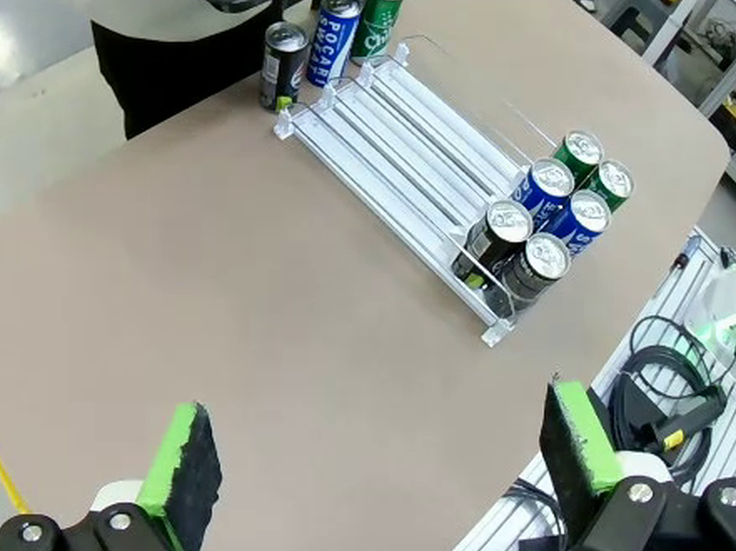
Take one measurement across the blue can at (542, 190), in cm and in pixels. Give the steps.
Actual size: about 5.3 cm
Edge pixels: (524, 173), (560, 206)
Size in pixels = sqrt((560 - 524)^2 + (206 - 173)^2) = 49 px
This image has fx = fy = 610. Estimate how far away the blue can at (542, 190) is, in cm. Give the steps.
Distance = focal length * actual size / size in pixels = 610 * 5.3 / 49 = 66.0 cm
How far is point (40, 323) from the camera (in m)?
0.581
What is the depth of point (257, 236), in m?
0.682
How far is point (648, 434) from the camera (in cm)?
77.4
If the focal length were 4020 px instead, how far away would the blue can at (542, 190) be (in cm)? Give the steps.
Distance = focal length * actual size / size in pixels = 4020 * 5.3 / 49 = 434.8 cm
